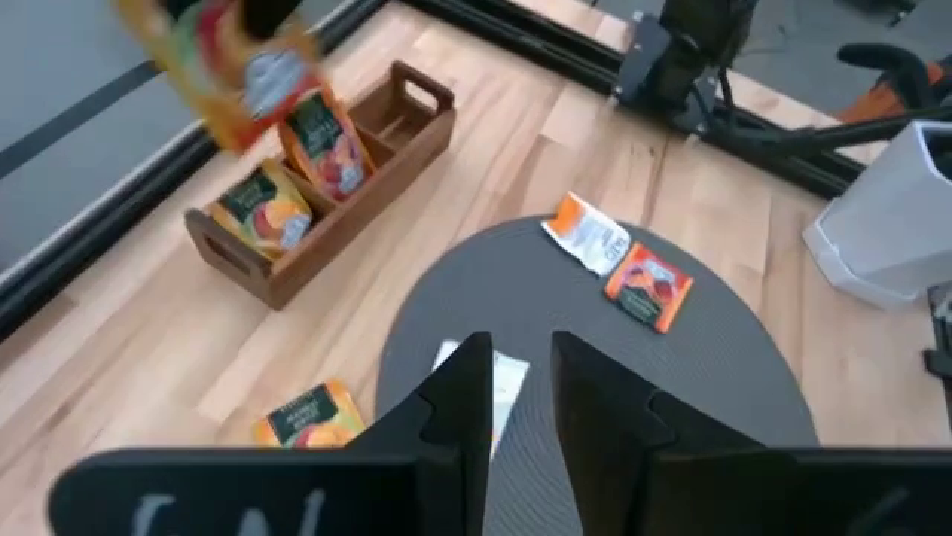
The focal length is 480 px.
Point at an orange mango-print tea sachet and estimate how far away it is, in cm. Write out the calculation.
Position in the image: (649, 288)
Edge pixels: (617, 267), (679, 308)
Size in pixels = √((679 − 617)² + (308 − 267)²) = 74 px
Actual size ≈ 6.8 cm
Depth = focal length × actual size ÷ size in pixels = 480 × 6.8 ÷ 74 = 44.1 cm
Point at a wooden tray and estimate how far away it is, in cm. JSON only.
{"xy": [405, 127], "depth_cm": 48.9}
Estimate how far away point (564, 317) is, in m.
0.419
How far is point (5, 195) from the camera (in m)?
1.245
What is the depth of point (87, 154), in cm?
136.1
